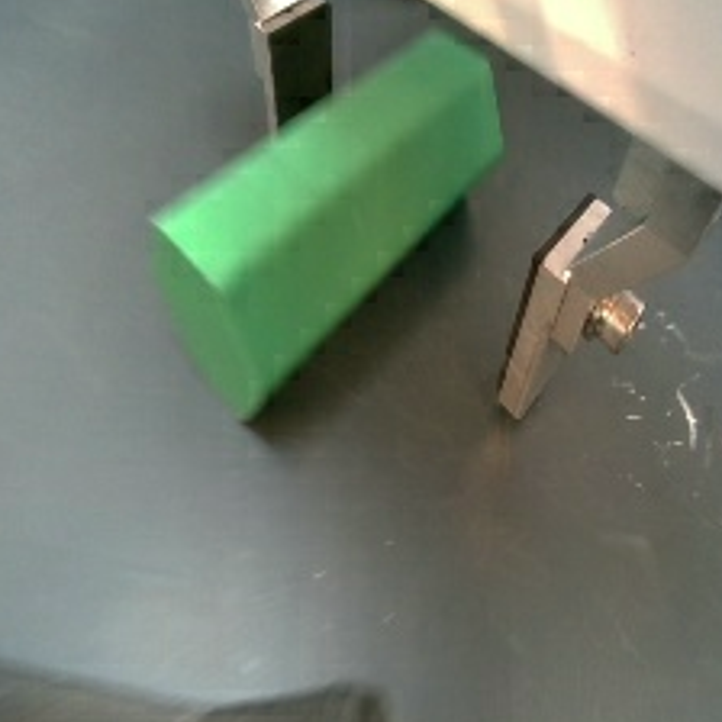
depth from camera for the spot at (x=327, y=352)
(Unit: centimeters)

13.9 centimeters

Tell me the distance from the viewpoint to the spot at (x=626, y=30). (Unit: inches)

2.5 inches

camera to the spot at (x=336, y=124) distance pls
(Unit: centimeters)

12.8 centimeters

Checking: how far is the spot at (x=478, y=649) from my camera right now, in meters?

0.104 meters

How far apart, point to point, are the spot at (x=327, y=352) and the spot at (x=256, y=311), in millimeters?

37 millimeters

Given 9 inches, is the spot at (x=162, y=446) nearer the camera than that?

yes

